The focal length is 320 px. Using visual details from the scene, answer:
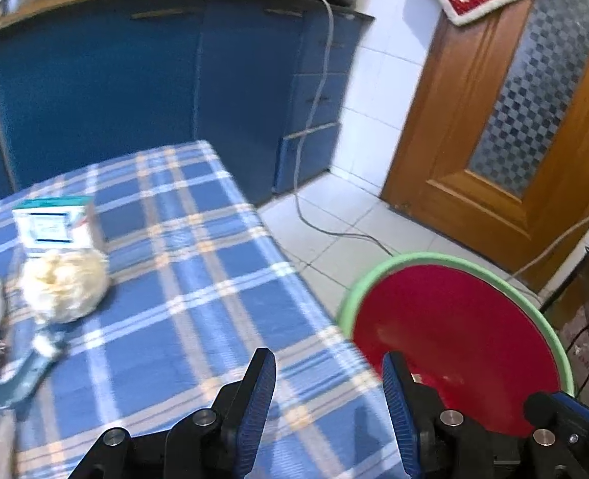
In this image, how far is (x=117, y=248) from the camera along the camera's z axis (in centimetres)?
24.1

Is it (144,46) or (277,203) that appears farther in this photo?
(277,203)

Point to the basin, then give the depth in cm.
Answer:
(456, 335), 35.5 cm

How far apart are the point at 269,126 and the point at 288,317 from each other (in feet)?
2.965

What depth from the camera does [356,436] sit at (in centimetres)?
15.0

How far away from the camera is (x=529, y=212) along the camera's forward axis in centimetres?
96.8

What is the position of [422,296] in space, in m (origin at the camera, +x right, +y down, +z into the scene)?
(0.144, 0.063, 0.331)

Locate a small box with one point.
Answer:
[58,225]

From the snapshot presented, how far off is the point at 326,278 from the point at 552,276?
0.984 m

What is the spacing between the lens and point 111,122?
21.75 inches

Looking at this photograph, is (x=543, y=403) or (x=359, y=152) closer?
(x=543, y=403)

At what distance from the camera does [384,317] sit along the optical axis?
1.104 ft

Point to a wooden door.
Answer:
(533, 95)

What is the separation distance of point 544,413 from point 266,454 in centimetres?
15.2

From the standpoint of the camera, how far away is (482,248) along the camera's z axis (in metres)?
1.148

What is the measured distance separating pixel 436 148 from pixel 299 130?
0.522 metres

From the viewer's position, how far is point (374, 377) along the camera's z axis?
0.181m

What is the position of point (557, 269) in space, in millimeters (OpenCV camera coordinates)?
(1092, 94, 976)

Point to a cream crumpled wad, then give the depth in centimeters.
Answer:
[66,284], 16.4 centimeters

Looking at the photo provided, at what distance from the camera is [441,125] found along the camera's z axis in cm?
102.4

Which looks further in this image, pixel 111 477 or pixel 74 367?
pixel 74 367
